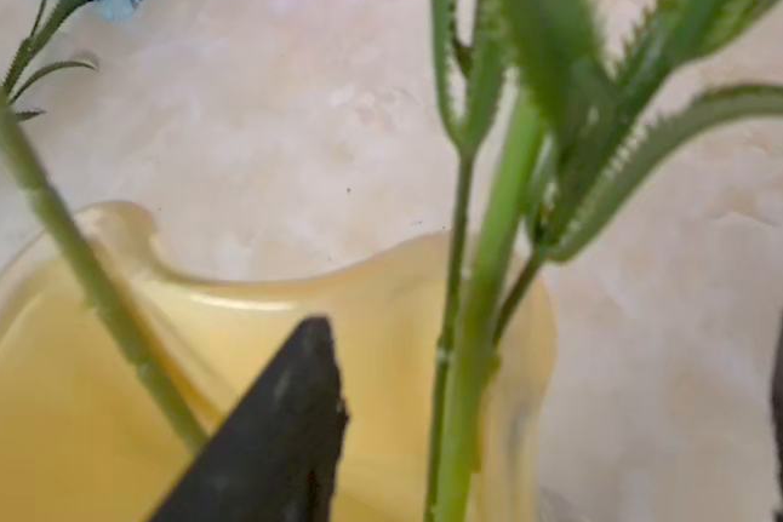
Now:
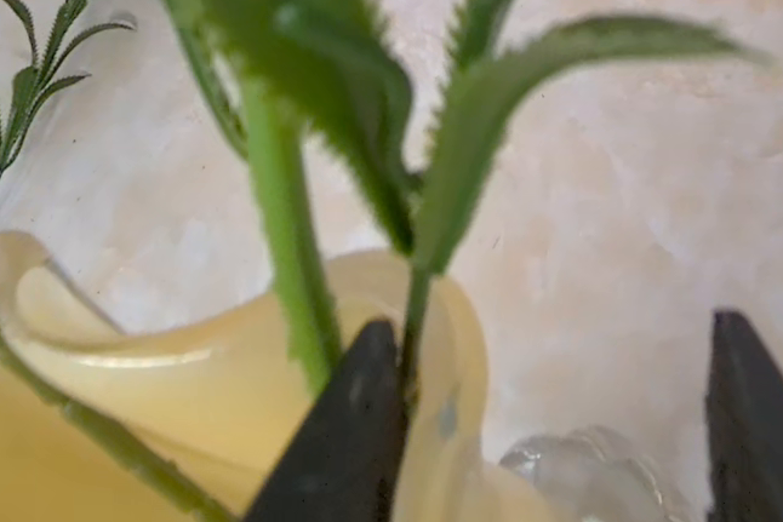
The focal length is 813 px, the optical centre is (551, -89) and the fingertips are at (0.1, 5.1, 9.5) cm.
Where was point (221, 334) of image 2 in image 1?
[328, 289]
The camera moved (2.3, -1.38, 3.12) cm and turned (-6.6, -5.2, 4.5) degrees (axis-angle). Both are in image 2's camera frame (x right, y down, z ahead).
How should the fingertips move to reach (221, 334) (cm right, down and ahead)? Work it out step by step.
Match in image 1: (328, 289)
Lens distortion: small
Corrected for the turn = (328, 289) rotated by (6.6, 5.2, -4.5) degrees = (438, 187)
Shift in x = 438 - 221 = 217 px
Pixels from centre = 438 - 551 = -113 px
Depth = (focal length * move right - pixels from centre * move ahead) / shift = (813 * 2.3 - (-113) * 3.12) / 217 = (1869.9 - (-352.56)) / 217 = 2222.46 / 217 = 10.2 cm
Right of the camera: about -4.1 cm
Down from the camera: about 5.0 cm
Offset = (right, down, depth) - fingertips = (-4.1, 5.0, 10.2) - (0.1, 5.1, 9.5) = (-4.2, -0.1, 0.7) cm
Between the fingers? maybe
